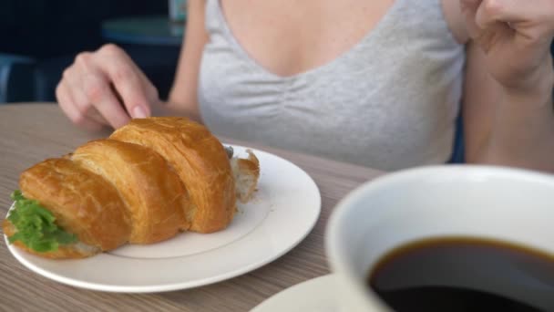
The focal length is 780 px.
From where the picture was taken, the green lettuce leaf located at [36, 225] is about 478 millimetres away.
